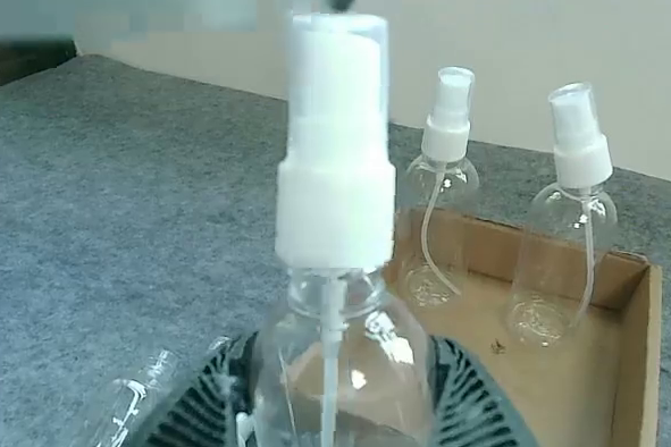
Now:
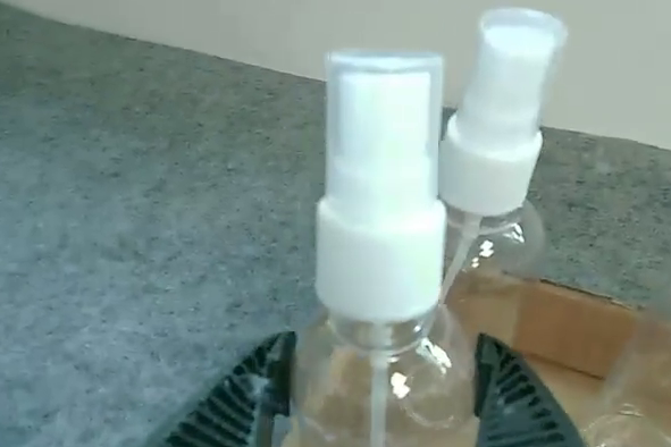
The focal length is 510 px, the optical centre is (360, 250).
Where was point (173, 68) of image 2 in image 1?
[240, 105]
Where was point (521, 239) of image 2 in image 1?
[465, 180]
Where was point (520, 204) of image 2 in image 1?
[463, 157]
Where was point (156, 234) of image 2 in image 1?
[241, 208]
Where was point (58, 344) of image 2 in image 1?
[187, 267]
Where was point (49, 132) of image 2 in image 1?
[156, 146]
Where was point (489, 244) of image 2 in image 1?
[449, 181]
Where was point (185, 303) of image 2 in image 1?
[265, 247]
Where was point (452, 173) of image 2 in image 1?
[429, 141]
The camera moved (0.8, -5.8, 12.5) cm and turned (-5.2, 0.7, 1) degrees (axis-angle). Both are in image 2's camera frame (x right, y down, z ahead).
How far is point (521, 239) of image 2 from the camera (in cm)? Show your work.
In image 1: (465, 180)
Lens distortion: small
Without the rotation = (465, 180) rotated by (5.2, -0.7, -1) degrees = (459, 131)
Shift in y = 131 - 239 = -108 px
Pixels from centre = 131 - 250 = -119 px
Depth = (focal length · move down - pixels from centre · move ahead) / shift = (510 · (-5.8) - (-119) · 12.5) / (-108) = (-2958 - (-1487.5)) / (-108) = -1470.5 / (-108) = 13.6 cm
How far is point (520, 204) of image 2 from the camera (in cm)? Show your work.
In image 1: (463, 157)
Lens distortion: small
Without the rotation = (463, 157) rotated by (5.2, -0.7, -1) degrees = (457, 107)
Shift in y = 107 - 204 = -97 px
Pixels from centre = 107 - 250 = -143 px
Depth = (focal length · move down - pixels from centre · move ahead) / shift = (510 · (-5.8) - (-143) · 12.5) / (-97) = (-2958 - (-1787.5)) / (-97) = -1170.5 / (-97) = 12.1 cm
